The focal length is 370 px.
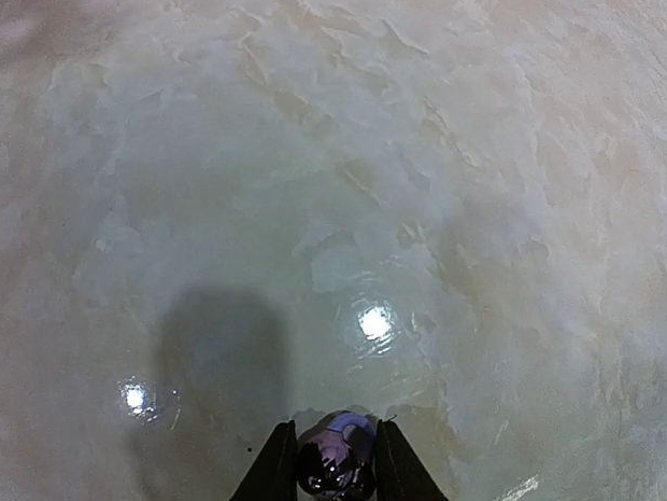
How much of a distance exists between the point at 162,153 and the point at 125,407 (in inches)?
3.33

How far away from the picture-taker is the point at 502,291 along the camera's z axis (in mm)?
112

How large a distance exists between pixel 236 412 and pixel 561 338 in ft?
0.36

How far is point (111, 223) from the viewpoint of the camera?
10.7 centimetres

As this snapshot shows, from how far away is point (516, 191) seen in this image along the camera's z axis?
122 mm

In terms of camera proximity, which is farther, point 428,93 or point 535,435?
point 428,93

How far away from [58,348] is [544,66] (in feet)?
0.76

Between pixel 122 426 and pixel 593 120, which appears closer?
pixel 122 426

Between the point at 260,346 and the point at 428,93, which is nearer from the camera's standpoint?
the point at 260,346

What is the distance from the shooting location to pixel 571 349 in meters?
0.11

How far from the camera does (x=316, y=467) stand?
3.29 inches

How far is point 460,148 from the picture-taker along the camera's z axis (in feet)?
0.41

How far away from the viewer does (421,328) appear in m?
0.11

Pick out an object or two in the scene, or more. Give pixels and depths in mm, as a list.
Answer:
- earbud (337, 469): 83 mm

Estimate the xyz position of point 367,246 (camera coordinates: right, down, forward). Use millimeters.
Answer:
(10, -1, 112)

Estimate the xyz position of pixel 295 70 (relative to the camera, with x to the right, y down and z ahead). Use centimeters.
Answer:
(-1.4, -6.8, 12.7)

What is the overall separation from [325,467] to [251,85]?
4.97 inches

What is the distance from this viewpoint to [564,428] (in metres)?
0.10
